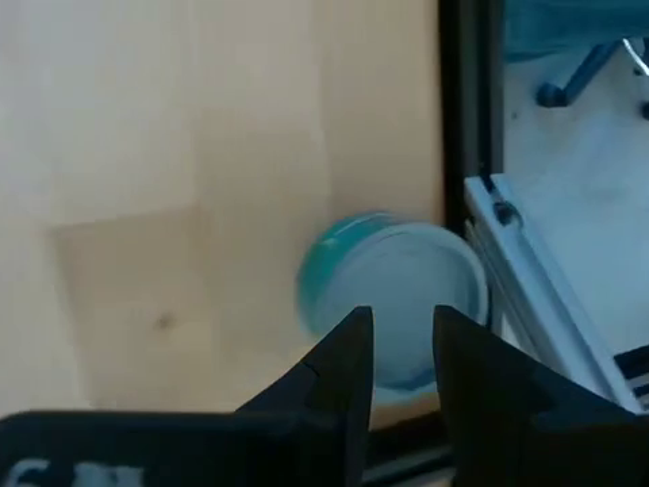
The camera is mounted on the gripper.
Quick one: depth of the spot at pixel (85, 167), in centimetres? 14.4
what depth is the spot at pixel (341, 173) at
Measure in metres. 0.169
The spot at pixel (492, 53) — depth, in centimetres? 16.9
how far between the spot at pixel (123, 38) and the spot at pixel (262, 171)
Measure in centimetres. 5.8
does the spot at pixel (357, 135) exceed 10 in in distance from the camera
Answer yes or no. no
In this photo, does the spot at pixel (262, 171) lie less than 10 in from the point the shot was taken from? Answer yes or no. yes
